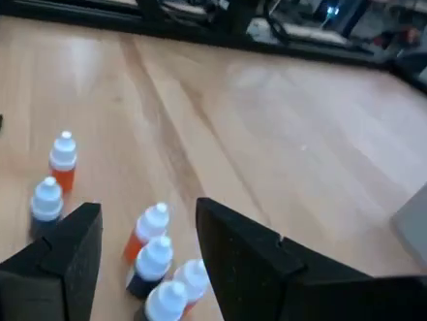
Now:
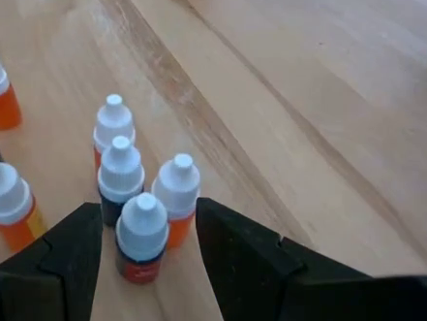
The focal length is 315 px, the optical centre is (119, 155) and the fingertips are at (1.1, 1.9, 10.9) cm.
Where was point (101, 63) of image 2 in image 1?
[137, 156]
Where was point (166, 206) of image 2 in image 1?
[184, 292]
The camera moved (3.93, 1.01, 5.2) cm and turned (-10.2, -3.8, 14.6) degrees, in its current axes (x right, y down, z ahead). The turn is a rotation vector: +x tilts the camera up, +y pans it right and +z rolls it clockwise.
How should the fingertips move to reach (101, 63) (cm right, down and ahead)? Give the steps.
In image 1: (137, 156)
Lens distortion: small
With the camera's turn undone = (137, 156) rotated by (10.2, 3.8, -14.6) degrees = (151, 92)
Disparity in x = 151 − 101 = 50 px
Pixels from centre = 151 − 119 = 32 px
Depth = (focal length × move right − pixels from centre × move ahead) ÷ disparity = (315 × 3.93 − 32 × 5.2) ÷ 50 = (1237.95 − 166.4) ÷ 50 = 1071.55 ÷ 50 = 21.4 cm
Right of the camera = (x − centre x) × depth ÷ focal length = (101 − 119) × 21.4 ÷ 315 = -1.2 cm
Down from the camera = (y − centre y) × depth ÷ focal length = (63 − 155) × 21.4 ÷ 315 = -6.3 cm
Offset = (right, down, depth) − fingertips = (-1.2, -6.3, 21.4) − (1.1, 1.9, 10.9) = (-2.3, -8.2, 10.5) cm
Between the fingers? no
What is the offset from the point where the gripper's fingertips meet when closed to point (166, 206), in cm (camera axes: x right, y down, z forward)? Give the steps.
In image 1: (184, 292)
Lens distortion: small
With the camera's turn undone = (184, 292) rotated by (10.2, 3.8, -14.6) degrees = (226, 210)
Disparity in x = 226 − 166 = 60 px
Pixels from centre = 226 − 119 = 107 px
Depth = (focal length × move right − pixels from centre × move ahead) ÷ disparity = (315 × 3.93 − 107 × 5.2) ÷ 60 = (1237.95 − 556.4) ÷ 60 = 681.55 ÷ 60 = 11.4 cm
Right of the camera = (x − centre x) × depth ÷ focal length = (166 − 119) × 11.4 ÷ 315 = 1.7 cm
Down from the camera = (y − centre y) × depth ÷ focal length = (206 − 155) × 11.4 ÷ 315 = 1.8 cm
Offset = (right, down, depth) − fingertips = (1.7, 1.8, 11.4) − (1.1, 1.9, 10.9) = (0.6, -0.1, 0.5) cm
Between the fingers? yes
